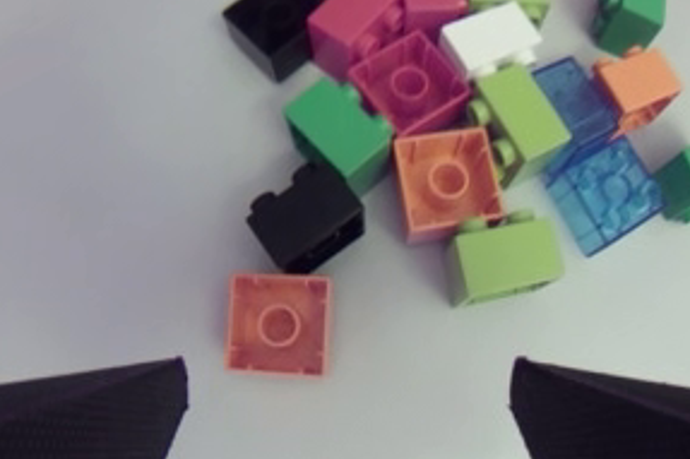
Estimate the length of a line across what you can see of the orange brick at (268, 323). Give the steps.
Real size ≈ 3.2 cm
Opposite edges: (227, 320), (328, 328)
Size in the image = √((328 − 227)² + (328 − 320)²) = 101 px
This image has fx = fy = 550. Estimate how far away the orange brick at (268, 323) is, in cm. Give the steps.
Depth = focal length × real size ÷ size in the image = 550 × 3.2 ÷ 101 = 17.4 cm
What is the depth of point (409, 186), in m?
0.181
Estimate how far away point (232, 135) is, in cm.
20.4
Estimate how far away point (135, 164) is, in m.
0.203
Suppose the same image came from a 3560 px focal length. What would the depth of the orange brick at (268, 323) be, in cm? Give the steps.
Depth = focal length × real size ÷ size in the image = 3560 × 3.2 ÷ 101 = 112.8 cm
